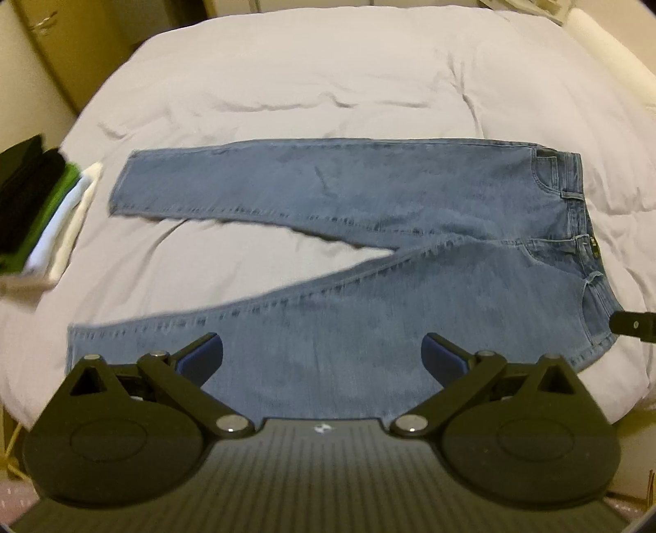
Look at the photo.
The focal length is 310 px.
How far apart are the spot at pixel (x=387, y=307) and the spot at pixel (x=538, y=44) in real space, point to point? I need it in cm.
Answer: 96.7 centimetres.
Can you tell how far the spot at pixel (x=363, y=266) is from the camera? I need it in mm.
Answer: 394 millimetres.
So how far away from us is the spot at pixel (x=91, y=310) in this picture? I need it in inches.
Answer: 15.8 inches.
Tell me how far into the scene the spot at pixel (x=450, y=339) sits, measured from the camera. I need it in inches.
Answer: 14.0 inches.
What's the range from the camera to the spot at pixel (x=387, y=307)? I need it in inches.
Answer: 14.9 inches.
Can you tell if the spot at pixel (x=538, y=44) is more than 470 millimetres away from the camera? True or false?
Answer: True.
